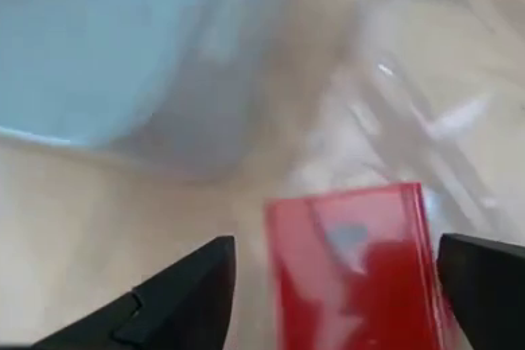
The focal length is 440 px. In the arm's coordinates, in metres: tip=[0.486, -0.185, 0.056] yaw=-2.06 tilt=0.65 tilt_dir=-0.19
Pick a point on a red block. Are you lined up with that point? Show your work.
Red block: pixel (364, 294)
Spot straight below the gripper: (349, 261)
Error right in the image ~ 0.005 m
Error up in the image ~ -0.009 m
Image right, in the arm's axes = (cos(yaw), sin(yaw)) = (cos(-2.06), sin(-2.06)) = (-0.470, -0.883)
Image up, in the arm's axes = (-sin(yaw), cos(yaw)) = (0.883, -0.470)
Move = error right * image right + error up * image up = 0.005 * (-0.470, -0.883) + (-0.009) * (0.883, -0.470) = (-0.010, 0.000) m
Target = tip + move = (0.486, -0.185) + (-0.010, 0.000) = (0.476, -0.185) m
Distance to move = sqrt((-0.010)**2 + 0.000**2) = 0.010 m
Lined up (within 0.02 m)? 0.010 < 0.02, so yes
